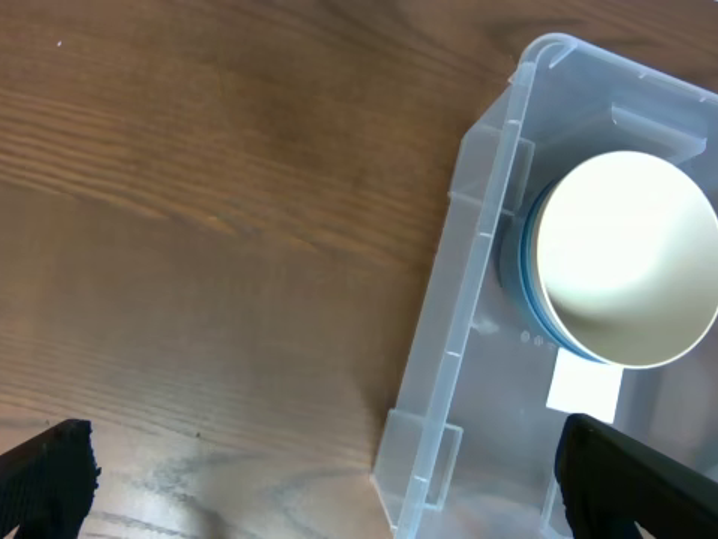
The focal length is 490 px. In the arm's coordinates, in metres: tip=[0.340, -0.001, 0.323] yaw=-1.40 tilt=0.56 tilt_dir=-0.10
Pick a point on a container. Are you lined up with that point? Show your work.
Container: at (464, 479)
Going straight down, the gripper lands at: (249, 339)
Error right in the picture ~ 0.201 m
Error up in the picture ~ -0.130 m
Picture right, in the arm's axes = (cos(yaw), sin(yaw)) = (cos(-1.40), sin(-1.40)) = (0.170, -0.985)
Picture up, in the arm's axes = (-sin(yaw), cos(yaw)) = (0.985, 0.170)
Move = error right * picture right + error up * picture up = 0.201 * (0.170, -0.985) + (-0.130) * (0.985, 0.170) = (-0.094, -0.220) m
Goal = tip + move = (0.340, -0.001) + (-0.094, -0.220) = (0.246, -0.221) m
Length of the move = sqrt((-0.094)**2 + (-0.220)**2) = 0.239 m
Lined up (within 0.02 m)? 0.239 >= 0.02, so no
